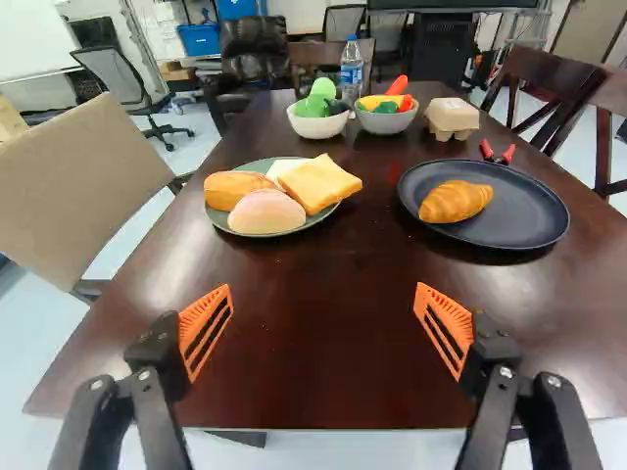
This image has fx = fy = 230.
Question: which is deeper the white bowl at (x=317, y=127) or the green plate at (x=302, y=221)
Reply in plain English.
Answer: Seen from the camera, of the white bowl at (x=317, y=127) and the green plate at (x=302, y=221) the further one is the white bowl.

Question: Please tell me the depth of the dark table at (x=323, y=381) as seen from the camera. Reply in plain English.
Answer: The dark table at (x=323, y=381) appears at a camera distance of 22.0 centimetres.

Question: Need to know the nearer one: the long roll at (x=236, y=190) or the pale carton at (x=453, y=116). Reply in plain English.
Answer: Looking at the long roll at (x=236, y=190) and the pale carton at (x=453, y=116), what sits nearer the lens is the long roll.

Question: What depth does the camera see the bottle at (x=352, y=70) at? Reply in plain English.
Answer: The distance between the lens and the bottle at (x=352, y=70) is 62.5 centimetres.

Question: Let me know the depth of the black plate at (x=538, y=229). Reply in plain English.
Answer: From the viewpoint of this photo, the black plate at (x=538, y=229) is 34.0 centimetres away.

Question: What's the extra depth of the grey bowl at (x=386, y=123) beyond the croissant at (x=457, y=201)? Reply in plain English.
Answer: With the croissant at (x=457, y=201) set to zero depth, the grey bowl at (x=386, y=123) sits at 23.8 centimetres.

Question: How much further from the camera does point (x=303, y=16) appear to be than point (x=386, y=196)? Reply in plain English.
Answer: The depth gap between point (x=386, y=196) and the farther point (x=303, y=16) is 246.0 centimetres.

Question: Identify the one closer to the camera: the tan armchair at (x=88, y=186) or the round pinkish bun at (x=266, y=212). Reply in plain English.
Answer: Weighing the tan armchair at (x=88, y=186) against the round pinkish bun at (x=266, y=212) for camera distance, the nearer is the round pinkish bun.

